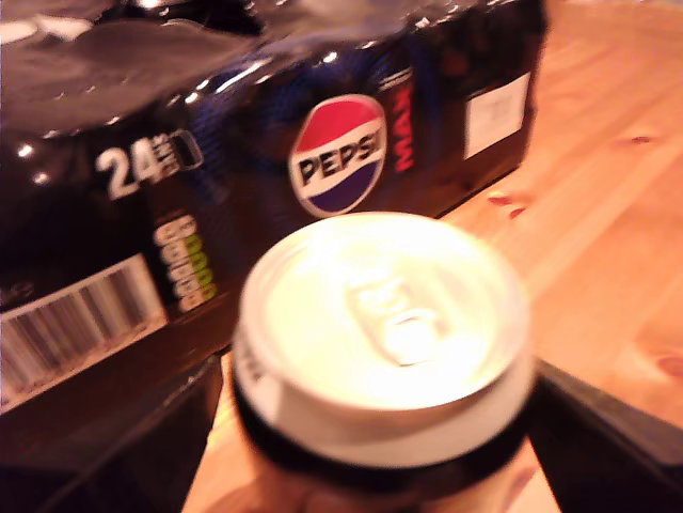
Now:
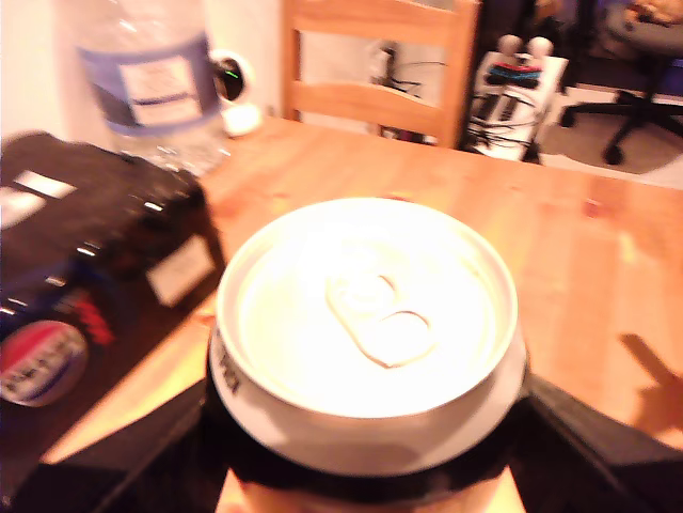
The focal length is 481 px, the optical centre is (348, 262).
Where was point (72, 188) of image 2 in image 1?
out of view
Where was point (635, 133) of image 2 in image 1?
out of view
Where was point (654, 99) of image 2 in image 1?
out of view
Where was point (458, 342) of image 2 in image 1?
moved
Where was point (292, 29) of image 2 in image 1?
out of view
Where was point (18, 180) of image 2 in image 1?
out of view
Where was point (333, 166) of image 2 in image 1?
[635, 79]
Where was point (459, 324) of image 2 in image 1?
moved
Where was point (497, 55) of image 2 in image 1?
out of view
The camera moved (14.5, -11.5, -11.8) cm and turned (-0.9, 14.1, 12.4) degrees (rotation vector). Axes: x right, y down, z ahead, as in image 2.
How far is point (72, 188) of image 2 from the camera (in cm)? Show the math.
Match in image 1: out of view, so can't triangulate
Depth by eye ≈ 42.9 cm
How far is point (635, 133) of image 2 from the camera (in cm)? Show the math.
Match in image 1: out of view, so can't triangulate
Depth by eye ≈ 225.1 cm
